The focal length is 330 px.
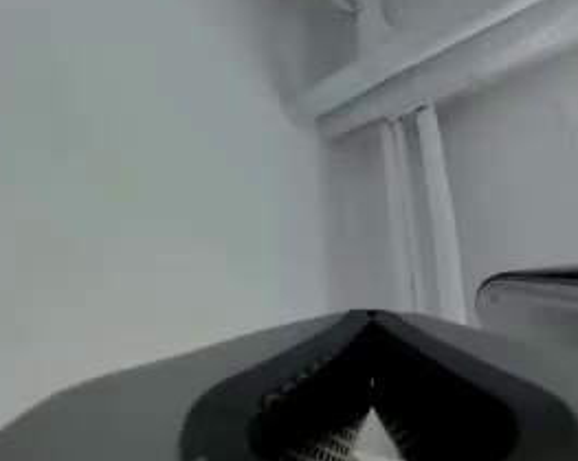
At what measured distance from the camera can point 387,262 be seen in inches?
60.90

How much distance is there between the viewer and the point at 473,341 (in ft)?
0.279

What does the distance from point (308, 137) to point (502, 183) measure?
2.940 feet

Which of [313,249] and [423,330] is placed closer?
[423,330]

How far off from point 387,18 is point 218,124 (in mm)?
1057

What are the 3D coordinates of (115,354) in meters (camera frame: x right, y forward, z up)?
(-0.483, 0.920, -0.353)

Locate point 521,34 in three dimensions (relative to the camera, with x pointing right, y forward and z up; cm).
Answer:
(77.6, 80.1, 64.6)

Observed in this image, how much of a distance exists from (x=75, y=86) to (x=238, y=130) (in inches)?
23.39

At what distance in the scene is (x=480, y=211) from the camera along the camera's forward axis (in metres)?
1.217

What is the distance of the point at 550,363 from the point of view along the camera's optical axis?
0.212 ft

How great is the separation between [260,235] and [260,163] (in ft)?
0.947

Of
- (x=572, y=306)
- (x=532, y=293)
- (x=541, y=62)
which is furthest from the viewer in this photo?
(x=541, y=62)

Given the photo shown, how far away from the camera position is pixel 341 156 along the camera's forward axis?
164.9 cm

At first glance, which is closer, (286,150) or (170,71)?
(170,71)

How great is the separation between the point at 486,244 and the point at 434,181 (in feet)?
1.129

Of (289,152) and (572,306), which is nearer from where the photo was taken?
(572,306)

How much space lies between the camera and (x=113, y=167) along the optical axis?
97.4 centimetres

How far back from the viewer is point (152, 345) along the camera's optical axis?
0.987 m

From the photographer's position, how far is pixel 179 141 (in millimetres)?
1116

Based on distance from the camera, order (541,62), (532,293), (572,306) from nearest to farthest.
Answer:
(572,306) < (532,293) < (541,62)

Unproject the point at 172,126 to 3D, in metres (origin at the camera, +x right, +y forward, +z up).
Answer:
(-0.409, 1.105, 0.341)

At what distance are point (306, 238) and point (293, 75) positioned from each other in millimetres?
790

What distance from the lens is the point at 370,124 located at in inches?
58.37
